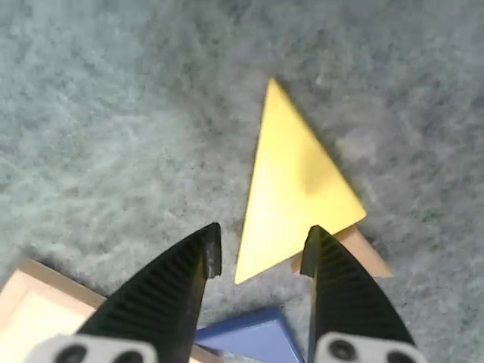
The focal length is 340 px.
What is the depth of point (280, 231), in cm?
15.4
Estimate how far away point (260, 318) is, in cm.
17.8
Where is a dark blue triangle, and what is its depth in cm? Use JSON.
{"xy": [259, 336], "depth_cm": 17.8}
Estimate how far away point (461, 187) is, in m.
0.147
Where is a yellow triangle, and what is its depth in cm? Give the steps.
Pixel: (299, 190)
Endpoints: (252, 181), (357, 199)
Apparent size = √((357 − 252)² + (199 − 181)²) = 107 px
Real size ≈ 4.6 cm
Distance from the camera = focal length × real size ÷ apparent size = 340 × 4.6 ÷ 107 = 14.6 cm
